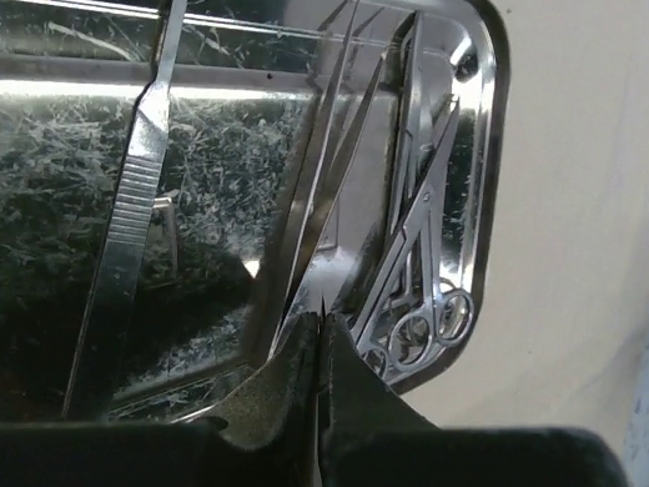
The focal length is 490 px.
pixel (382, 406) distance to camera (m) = 0.08
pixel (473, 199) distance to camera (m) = 0.22
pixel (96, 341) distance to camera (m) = 0.13
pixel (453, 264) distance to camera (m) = 0.22
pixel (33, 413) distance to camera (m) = 0.13
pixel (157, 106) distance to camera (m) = 0.13
